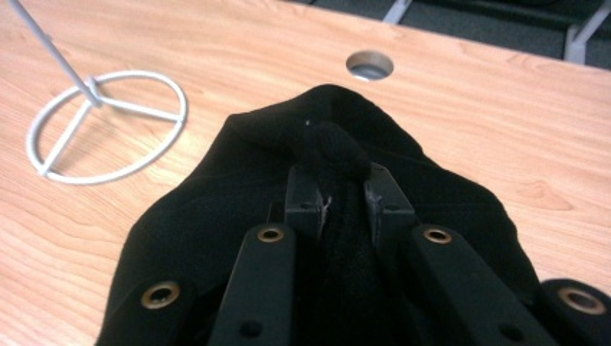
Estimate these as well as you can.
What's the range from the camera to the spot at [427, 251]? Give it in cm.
approx. 7 centimeters

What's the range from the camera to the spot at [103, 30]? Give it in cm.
approx. 38 centimeters

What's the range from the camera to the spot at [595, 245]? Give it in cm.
approx. 22 centimeters

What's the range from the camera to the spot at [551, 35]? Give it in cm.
approx. 140 centimeters

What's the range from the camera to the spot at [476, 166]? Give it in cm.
approx. 26 centimeters

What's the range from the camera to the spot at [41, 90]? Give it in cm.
approx. 32 centimeters

